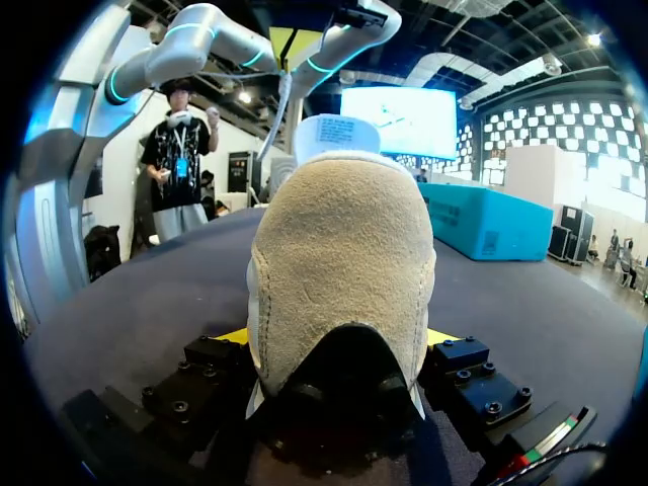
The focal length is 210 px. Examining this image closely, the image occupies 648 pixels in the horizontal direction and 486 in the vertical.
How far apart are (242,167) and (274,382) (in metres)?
5.076

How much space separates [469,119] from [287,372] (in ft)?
23.847

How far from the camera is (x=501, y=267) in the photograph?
12.58 inches

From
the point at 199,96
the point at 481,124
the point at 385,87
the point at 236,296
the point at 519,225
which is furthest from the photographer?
the point at 481,124

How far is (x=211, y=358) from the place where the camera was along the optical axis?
63 millimetres

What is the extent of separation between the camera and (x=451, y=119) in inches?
50.71

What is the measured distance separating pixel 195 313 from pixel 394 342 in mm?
182

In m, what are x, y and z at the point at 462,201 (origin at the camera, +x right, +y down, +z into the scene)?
(0.263, -0.099, 0.390)

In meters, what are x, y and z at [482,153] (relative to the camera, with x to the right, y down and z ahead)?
(4.234, -2.805, 4.745)

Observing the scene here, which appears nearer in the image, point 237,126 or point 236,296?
point 236,296

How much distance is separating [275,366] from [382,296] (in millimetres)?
44

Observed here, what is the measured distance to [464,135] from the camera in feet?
16.319

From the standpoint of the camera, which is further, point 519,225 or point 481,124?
point 481,124

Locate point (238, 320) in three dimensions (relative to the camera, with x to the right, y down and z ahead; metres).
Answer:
(-0.087, 0.062, 0.164)

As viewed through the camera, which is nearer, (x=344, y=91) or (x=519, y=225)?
(x=519, y=225)

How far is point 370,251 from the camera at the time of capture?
0.069 meters

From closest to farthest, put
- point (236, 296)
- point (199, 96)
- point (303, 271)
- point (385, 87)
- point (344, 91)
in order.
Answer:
point (303, 271)
point (236, 296)
point (385, 87)
point (344, 91)
point (199, 96)

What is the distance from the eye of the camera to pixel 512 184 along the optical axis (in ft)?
13.128

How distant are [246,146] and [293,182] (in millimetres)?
6034

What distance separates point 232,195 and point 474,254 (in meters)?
4.541

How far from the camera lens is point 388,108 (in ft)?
4.847

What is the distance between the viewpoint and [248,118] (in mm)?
4886

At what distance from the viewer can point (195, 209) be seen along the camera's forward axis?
3.722 feet
